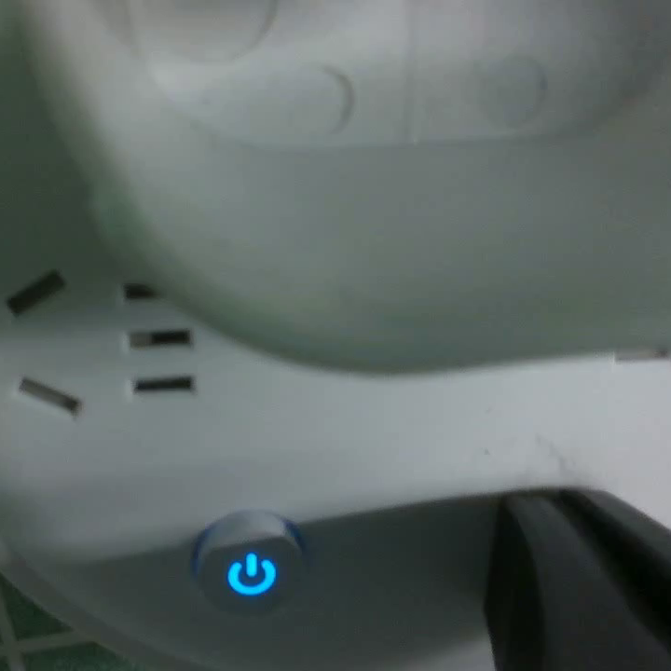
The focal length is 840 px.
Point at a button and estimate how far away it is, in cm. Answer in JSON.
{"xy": [249, 562], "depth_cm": 11.3}
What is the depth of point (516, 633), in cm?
10.5
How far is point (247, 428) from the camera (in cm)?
10.8
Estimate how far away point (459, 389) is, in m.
0.110
